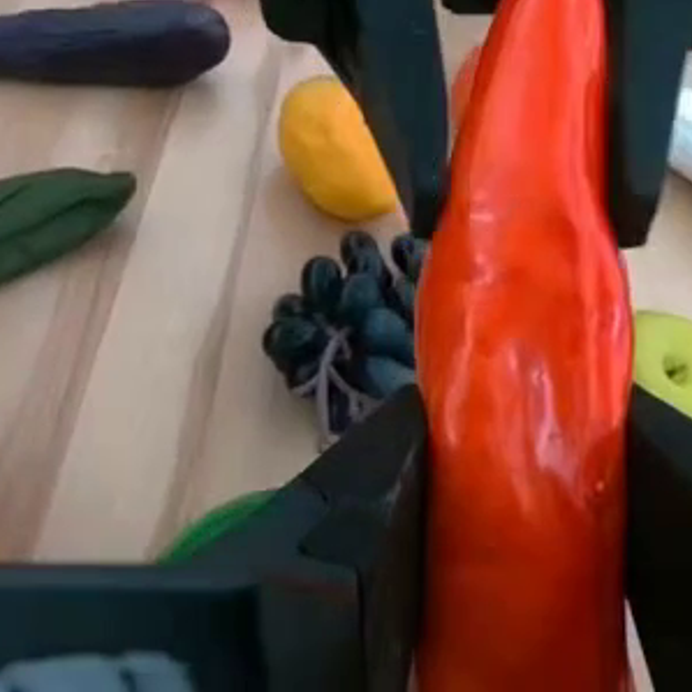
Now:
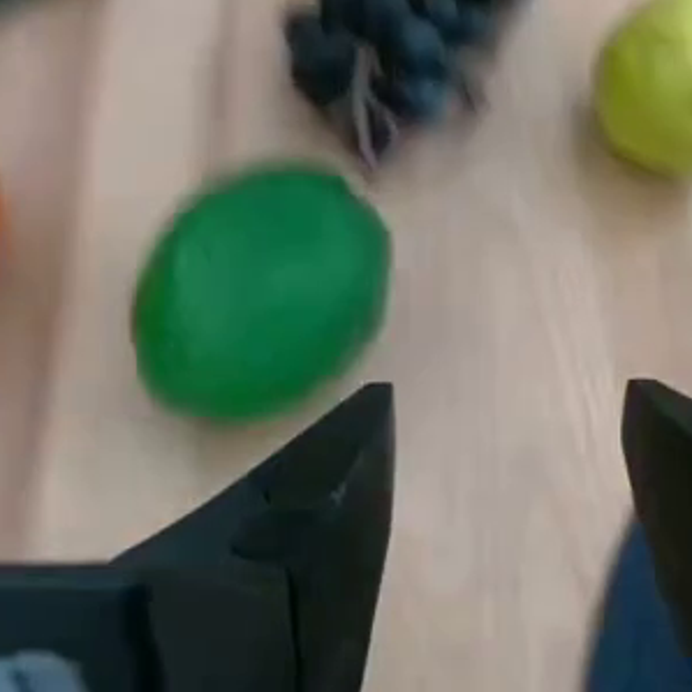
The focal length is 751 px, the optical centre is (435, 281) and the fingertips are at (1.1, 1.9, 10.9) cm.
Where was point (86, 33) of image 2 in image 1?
[96, 298]
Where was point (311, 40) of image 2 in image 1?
[291, 327]
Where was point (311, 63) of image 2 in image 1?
[287, 345]
